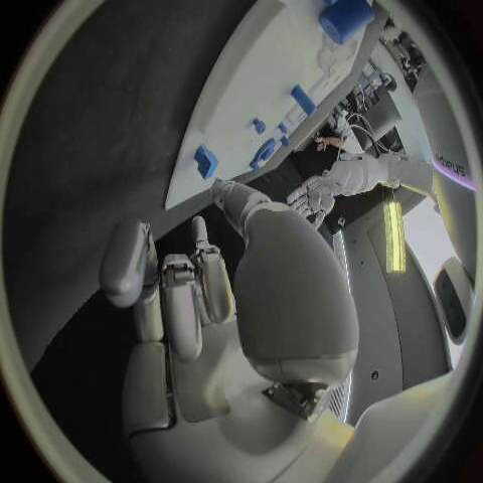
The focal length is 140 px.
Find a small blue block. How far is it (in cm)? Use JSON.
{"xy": [205, 160], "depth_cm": 12.9}
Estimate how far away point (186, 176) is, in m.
0.157
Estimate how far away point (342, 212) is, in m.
2.506
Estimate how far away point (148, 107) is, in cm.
6.1
